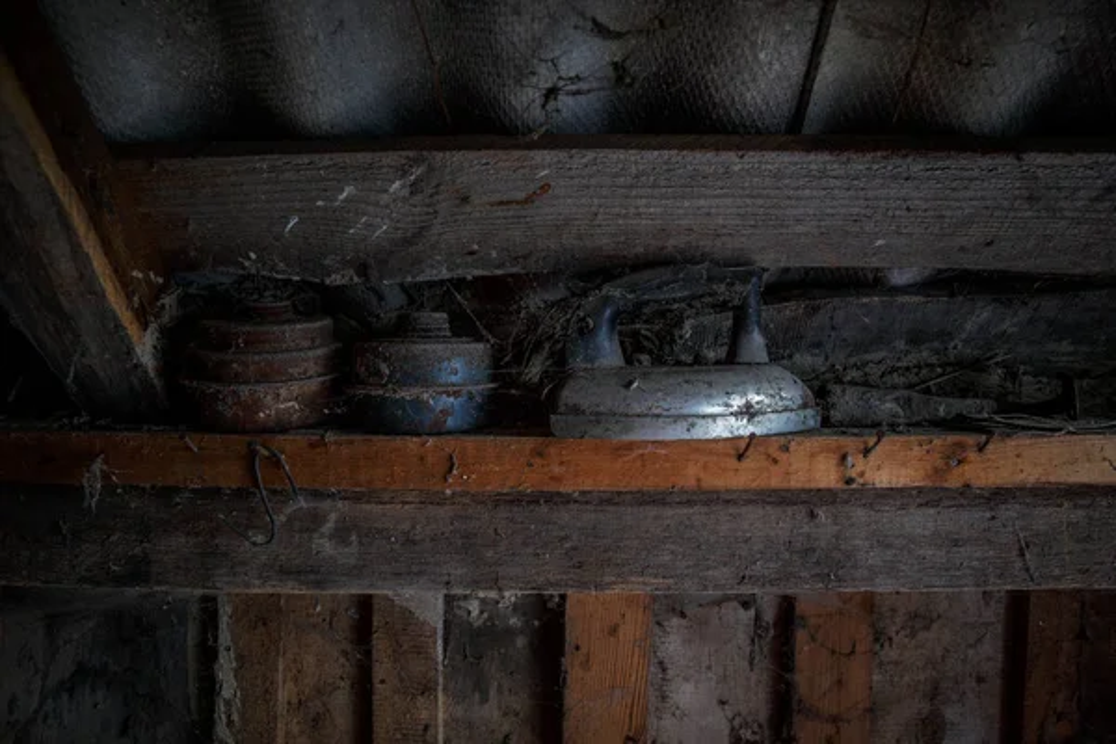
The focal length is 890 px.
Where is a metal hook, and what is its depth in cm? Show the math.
Position in the image: (265, 491)
Edges: (257, 545), (270, 447)
Size in the image = sqrt((270 - 257)**2 + (545 - 447)**2) = 99 px
True size ~ 7.6 cm
Distance from the camera = focal length * true size / size in the image = 890 * 7.6 / 99 = 68.3 cm
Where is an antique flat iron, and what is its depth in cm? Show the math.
Position in the image: (676, 387)
Edges: (568, 363), (810, 391)
Size in the image = sqrt((810 - 568)**2 + (391 - 363)**2) = 244 px
True size ~ 18.5 cm
Distance from the camera = focal length * true size / size in the image = 890 * 18.5 / 244 = 67.5 cm
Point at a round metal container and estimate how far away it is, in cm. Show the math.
Position in the image: (259, 404)
Edges: (194, 406), (330, 402)
Size in the image = sqrt((330 - 194)**2 + (406 - 402)**2) = 136 px
True size ~ 10.7 cm
Distance from the camera = focal length * true size / size in the image = 890 * 10.7 / 136 = 70.0 cm
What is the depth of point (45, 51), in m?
0.623
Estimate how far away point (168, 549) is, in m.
0.731
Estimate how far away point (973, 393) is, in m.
0.797
